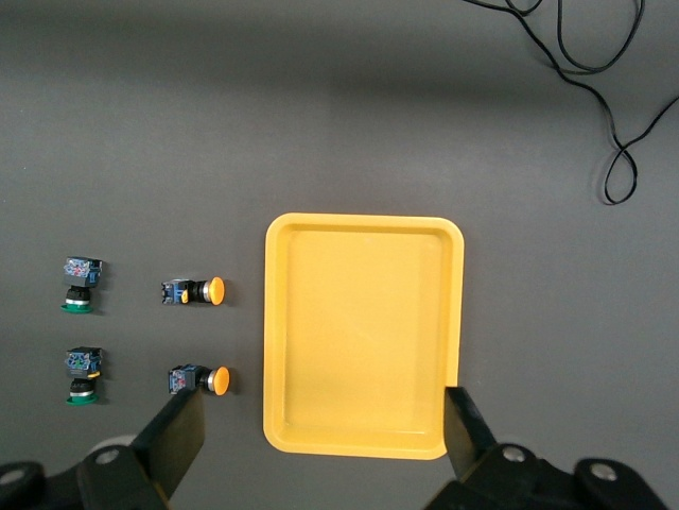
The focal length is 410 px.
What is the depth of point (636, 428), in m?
0.575
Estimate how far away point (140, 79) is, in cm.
58.4
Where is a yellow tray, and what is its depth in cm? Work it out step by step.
Position in the image: (363, 335)
Endpoints: (357, 456), (366, 215)
Size in pixels = √((366 - 357)² + (456 - 215)²) = 241 px
Real size ≈ 33.4 cm
Distance from the camera = focal length · real size / size in pixels = 410 · 33.4 / 241 = 56.8 cm
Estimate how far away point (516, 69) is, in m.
0.554
